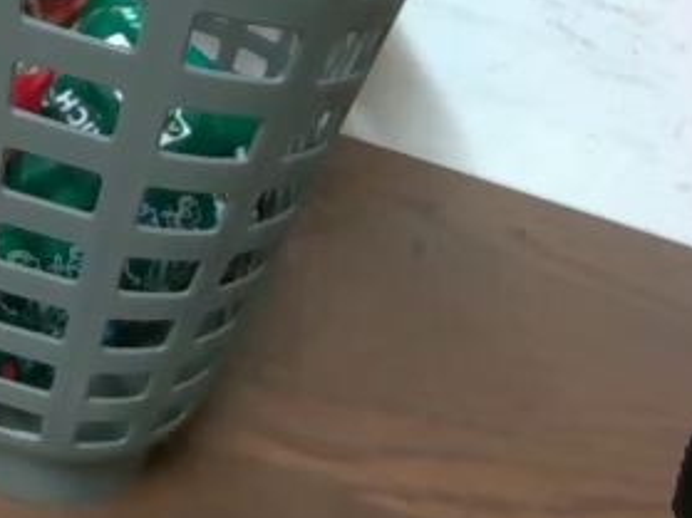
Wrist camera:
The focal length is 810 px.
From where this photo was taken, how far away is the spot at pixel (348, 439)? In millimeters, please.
360 mm
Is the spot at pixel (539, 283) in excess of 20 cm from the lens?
yes
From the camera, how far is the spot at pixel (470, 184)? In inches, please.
24.7 in
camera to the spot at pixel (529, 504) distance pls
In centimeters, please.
36.8 cm
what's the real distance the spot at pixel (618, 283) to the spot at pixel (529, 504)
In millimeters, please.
245 mm
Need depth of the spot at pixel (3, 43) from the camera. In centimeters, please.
15.9 cm
